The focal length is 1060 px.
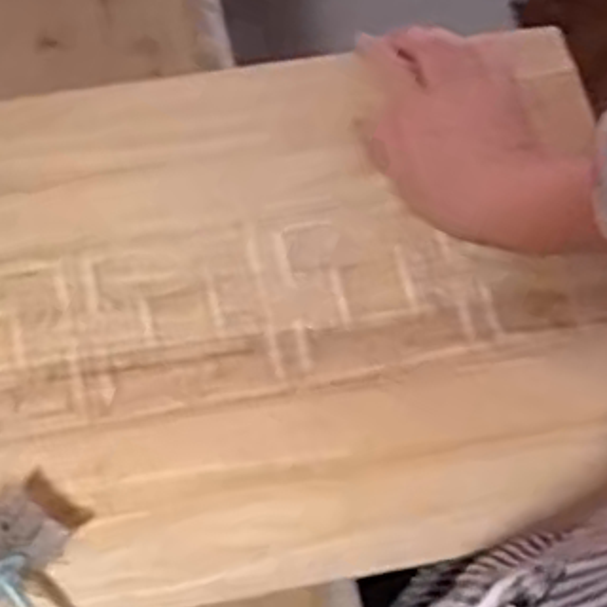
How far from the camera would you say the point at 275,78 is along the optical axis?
684mm

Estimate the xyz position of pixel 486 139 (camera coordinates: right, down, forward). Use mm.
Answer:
(106, -96, 642)

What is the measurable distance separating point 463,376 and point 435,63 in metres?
0.192

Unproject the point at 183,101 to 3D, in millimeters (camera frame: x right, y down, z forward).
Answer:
(-77, -127, 668)

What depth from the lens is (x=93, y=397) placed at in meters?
0.589

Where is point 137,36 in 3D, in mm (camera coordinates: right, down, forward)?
(-111, -178, 703)

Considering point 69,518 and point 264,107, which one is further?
point 264,107

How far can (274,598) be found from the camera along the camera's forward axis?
0.571 metres

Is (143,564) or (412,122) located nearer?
(143,564)

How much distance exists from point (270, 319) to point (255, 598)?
0.160m

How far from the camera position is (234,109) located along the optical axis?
0.670 meters

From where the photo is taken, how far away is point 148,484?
22.72 inches

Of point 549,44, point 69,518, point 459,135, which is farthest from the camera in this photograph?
point 549,44

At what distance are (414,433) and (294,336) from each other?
88 millimetres

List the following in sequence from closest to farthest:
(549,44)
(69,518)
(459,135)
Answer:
(69,518), (459,135), (549,44)

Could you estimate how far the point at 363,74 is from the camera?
0.681 meters

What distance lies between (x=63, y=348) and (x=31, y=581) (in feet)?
0.438

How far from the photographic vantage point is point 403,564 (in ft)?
1.916

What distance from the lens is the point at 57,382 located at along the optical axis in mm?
589

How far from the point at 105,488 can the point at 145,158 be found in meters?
0.205

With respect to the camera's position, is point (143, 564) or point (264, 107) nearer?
point (143, 564)

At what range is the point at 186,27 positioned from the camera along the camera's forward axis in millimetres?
716
